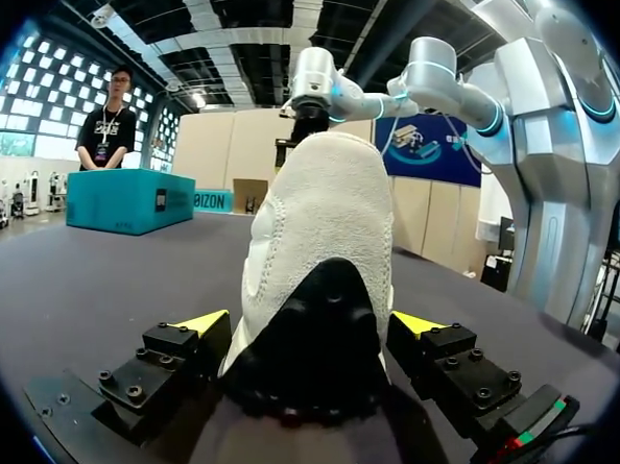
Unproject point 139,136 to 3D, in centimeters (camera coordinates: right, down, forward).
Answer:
(-525.1, -294.5, 478.4)

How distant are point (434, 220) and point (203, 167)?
2814 mm

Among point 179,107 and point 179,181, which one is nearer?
point 179,181

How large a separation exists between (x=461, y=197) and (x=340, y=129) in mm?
1678

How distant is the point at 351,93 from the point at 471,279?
522mm

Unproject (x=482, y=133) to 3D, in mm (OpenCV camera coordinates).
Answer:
(516, -293, 459)

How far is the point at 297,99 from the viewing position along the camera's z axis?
42.7 centimetres

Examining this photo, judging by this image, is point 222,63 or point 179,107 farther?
point 179,107

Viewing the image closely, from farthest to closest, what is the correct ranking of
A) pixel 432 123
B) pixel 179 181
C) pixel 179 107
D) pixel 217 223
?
pixel 179 107
pixel 432 123
pixel 217 223
pixel 179 181

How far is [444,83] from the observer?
1.125 ft

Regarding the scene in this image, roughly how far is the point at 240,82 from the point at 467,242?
21.376ft

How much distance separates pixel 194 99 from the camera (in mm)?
5641

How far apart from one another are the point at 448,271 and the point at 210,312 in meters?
0.400

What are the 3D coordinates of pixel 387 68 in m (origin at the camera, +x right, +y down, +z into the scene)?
(2.032, -4.298, 4.343)

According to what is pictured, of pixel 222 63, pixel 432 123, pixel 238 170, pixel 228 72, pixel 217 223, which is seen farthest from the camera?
pixel 228 72

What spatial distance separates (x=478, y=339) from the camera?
136 millimetres

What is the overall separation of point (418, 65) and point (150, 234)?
0.709 meters

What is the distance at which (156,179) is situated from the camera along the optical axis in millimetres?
408

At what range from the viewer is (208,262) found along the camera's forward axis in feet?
0.942

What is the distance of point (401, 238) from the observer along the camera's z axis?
2322 millimetres

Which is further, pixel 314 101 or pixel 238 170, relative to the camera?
pixel 238 170

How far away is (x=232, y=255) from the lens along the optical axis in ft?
1.098

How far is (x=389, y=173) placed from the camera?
1.874 meters
